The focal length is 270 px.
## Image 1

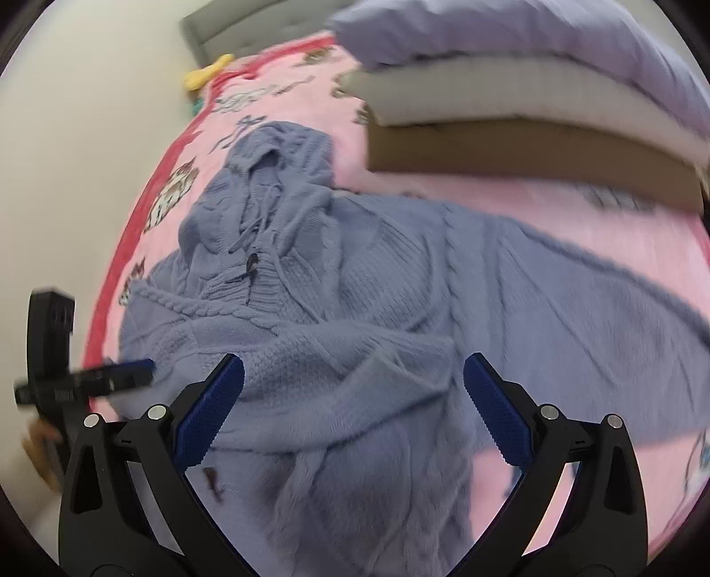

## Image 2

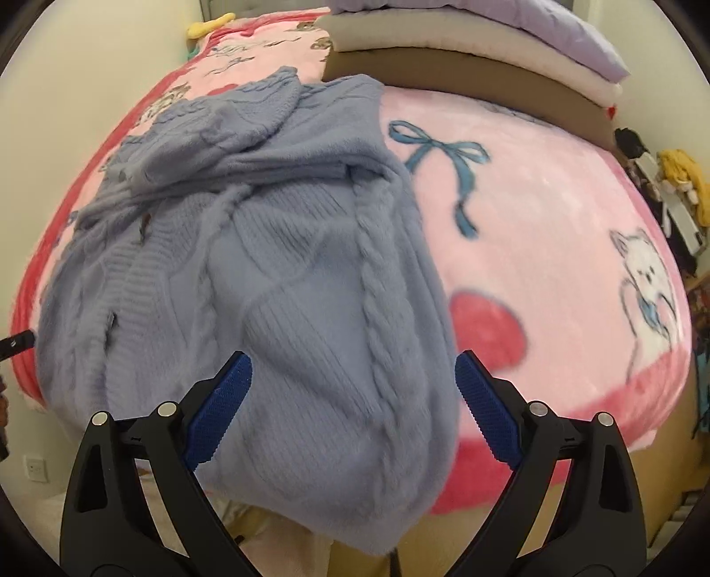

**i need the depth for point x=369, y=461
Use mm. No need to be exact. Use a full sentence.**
From where the picture was taken, point x=369, y=461 is about 132 mm away.

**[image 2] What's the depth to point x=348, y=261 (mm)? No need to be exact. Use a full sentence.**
The photo places point x=348, y=261 at a depth of 185 mm.

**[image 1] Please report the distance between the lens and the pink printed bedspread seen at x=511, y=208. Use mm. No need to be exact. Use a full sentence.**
The estimated depth of the pink printed bedspread seen at x=511, y=208 from the camera is 256 mm.

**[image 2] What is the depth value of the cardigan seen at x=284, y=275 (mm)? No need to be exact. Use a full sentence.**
The cardigan seen at x=284, y=275 is at a depth of 183 mm.

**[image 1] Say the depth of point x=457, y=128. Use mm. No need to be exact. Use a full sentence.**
Seen from the camera, point x=457, y=128 lies at a depth of 255 mm.

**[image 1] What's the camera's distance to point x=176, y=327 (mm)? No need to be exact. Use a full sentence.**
The distance from the camera to point x=176, y=327 is 298 mm.

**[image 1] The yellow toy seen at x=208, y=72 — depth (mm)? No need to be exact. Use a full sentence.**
The yellow toy seen at x=208, y=72 has a depth from the camera of 960 mm.

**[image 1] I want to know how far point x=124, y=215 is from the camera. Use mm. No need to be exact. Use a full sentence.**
Along the camera's viewing axis, point x=124, y=215 is 737 mm out.

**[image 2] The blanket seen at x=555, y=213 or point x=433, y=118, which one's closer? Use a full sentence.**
Of point x=433, y=118 and the blanket seen at x=555, y=213, the camera is closer to the blanket seen at x=555, y=213.

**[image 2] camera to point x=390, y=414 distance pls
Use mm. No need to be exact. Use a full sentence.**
The scene depth at point x=390, y=414 is 140 mm.

